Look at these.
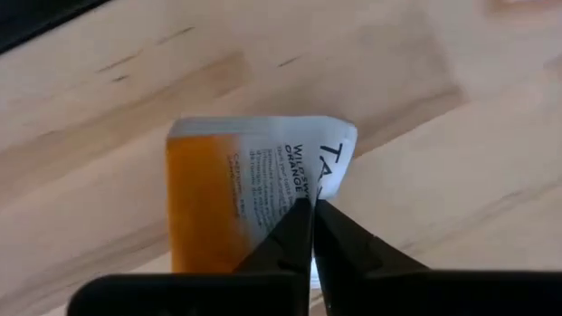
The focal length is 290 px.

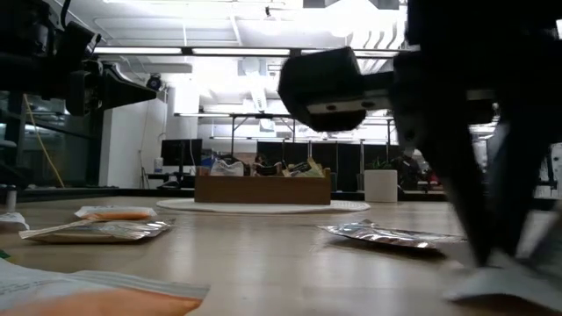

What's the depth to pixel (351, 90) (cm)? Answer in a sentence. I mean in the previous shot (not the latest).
The camera sees pixel (351, 90) at a depth of 11.0 cm.

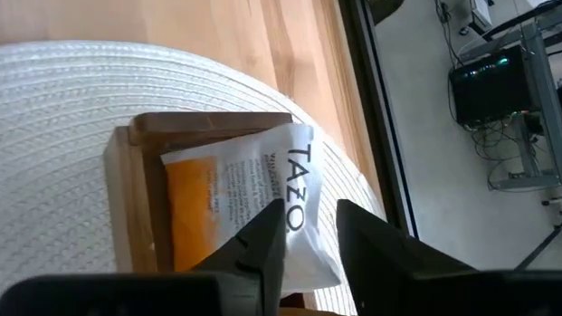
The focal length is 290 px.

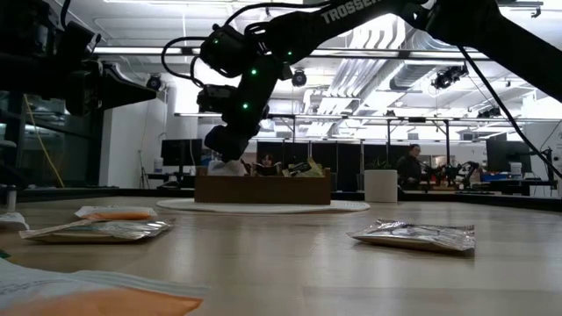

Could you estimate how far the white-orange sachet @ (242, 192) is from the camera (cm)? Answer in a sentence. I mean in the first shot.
The range from the camera to the white-orange sachet @ (242, 192) is 10.3 cm.

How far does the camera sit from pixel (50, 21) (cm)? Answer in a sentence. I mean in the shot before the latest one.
Relative to the camera, pixel (50, 21) sits at a depth of 14.5 cm.

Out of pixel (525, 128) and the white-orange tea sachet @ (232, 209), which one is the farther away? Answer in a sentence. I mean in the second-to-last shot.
Depth comparison of pixel (525, 128) and the white-orange tea sachet @ (232, 209): the farther is pixel (525, 128).

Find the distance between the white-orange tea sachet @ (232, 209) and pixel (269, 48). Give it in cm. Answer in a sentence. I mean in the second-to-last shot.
The actual distance between the white-orange tea sachet @ (232, 209) and pixel (269, 48) is close to 15.5 cm.

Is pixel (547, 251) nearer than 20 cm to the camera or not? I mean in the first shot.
Yes.

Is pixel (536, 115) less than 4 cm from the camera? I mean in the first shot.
No.

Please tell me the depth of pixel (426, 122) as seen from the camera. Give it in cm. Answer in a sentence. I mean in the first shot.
The estimated depth of pixel (426, 122) from the camera is 11.0 cm.

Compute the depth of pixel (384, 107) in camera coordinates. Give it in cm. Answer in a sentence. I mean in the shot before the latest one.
Pixel (384, 107) has a depth from the camera of 27.0 cm.

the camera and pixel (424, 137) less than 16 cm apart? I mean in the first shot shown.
Yes.

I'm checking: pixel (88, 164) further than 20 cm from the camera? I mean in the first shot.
No.

